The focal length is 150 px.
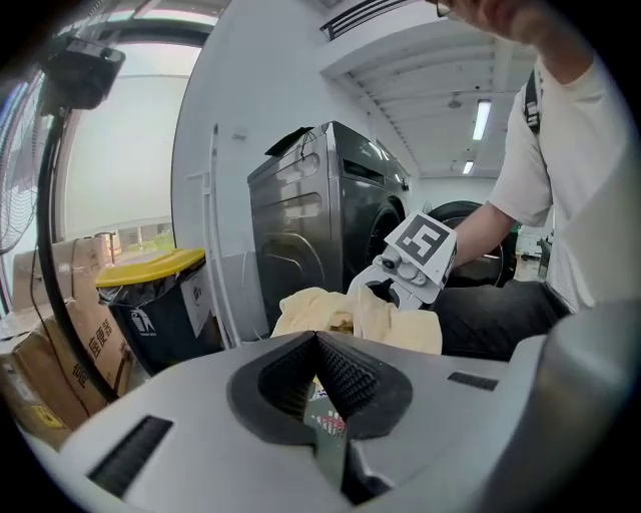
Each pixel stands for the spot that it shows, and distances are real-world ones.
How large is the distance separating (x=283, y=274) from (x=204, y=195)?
356 mm

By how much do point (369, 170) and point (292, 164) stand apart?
0.647ft

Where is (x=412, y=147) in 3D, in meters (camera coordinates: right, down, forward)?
(2.440, -2.873, 3.043)

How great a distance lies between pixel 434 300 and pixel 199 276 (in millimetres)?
715

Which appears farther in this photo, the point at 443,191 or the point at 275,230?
the point at 443,191

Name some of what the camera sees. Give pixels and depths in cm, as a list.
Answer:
- cloth (351, 315): 15.0 cm
- machine (322, 220): 33.3 cm

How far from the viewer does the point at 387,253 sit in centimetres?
19.7

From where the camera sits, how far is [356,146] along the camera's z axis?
300 mm

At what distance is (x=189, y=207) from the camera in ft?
1.979

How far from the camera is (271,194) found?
45.9 cm

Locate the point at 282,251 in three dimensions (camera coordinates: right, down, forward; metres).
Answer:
(-0.112, -0.020, 0.476)

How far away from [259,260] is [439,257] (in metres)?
0.616

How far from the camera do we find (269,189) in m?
0.462

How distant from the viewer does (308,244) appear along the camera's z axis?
1.245 feet

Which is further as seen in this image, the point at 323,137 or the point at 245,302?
the point at 245,302

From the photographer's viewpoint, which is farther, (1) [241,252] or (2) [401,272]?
(1) [241,252]

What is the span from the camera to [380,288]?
0.698 feet

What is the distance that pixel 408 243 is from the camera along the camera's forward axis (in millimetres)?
179
